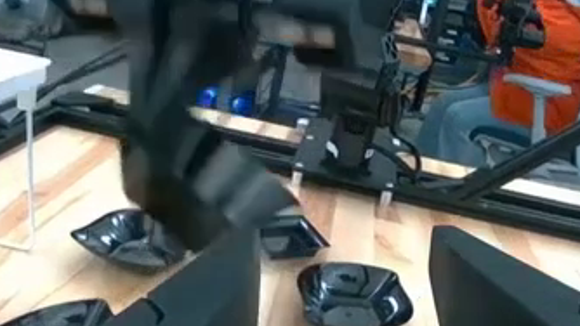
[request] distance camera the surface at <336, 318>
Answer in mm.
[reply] approximately 408 millimetres
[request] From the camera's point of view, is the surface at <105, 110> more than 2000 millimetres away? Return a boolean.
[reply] false
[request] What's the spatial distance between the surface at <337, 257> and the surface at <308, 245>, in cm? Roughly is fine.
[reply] approximately 3 centimetres
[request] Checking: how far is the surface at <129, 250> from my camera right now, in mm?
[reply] approximately 444 millimetres
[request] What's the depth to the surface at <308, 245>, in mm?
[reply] approximately 517 millimetres
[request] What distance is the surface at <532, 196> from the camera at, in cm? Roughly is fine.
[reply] approximately 71 centimetres
